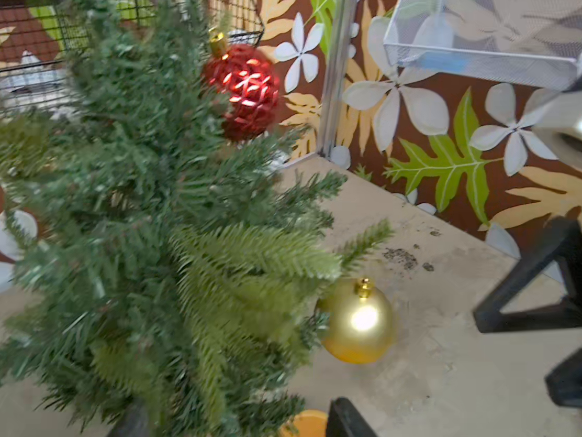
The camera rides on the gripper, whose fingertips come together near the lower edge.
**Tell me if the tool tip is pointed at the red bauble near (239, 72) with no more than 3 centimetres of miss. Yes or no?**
no

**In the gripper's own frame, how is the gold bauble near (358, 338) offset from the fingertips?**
8.2 centimetres right; 8.8 centimetres down; 11.9 centimetres forward

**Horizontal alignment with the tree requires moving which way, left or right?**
left

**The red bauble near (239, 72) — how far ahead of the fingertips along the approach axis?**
around 15.4 centimetres

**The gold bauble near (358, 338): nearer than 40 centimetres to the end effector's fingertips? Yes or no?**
yes

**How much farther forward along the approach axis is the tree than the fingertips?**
around 11.1 centimetres

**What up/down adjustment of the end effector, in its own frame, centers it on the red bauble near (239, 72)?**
6.8 centimetres up

